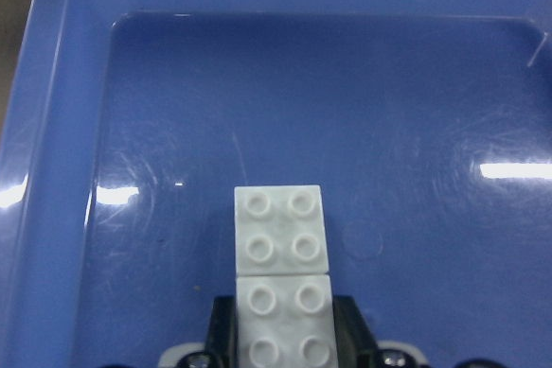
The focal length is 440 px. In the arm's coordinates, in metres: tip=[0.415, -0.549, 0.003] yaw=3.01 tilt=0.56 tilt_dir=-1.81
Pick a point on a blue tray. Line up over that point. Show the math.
Blue tray: at (376, 70)
Where the gripper would land: (283, 323)
Error right in the image ≈ 0.051 m
Error up in the image ≈ 0.114 m
Image right, in the arm's axes = (cos(yaw), sin(yaw)) = (cos(3.01), sin(3.01)) = (-0.991, 0.131)
Image up, in the arm's axes = (-sin(yaw), cos(yaw)) = (-0.131, -0.991)
Move = error right * image right + error up * image up = 0.051 * (-0.991, 0.131) + 0.114 * (-0.131, -0.991) = (-0.065, -0.106) m
Goal = tip + move = (0.415, -0.549) + (-0.065, -0.106) = (0.350, -0.655) m
Distance to move = sqrt((-0.065)^2 + (-0.106)^2) = 0.124 m
Lined up to begin with (within 0.02 m)? 0.124 >= 0.02, so no
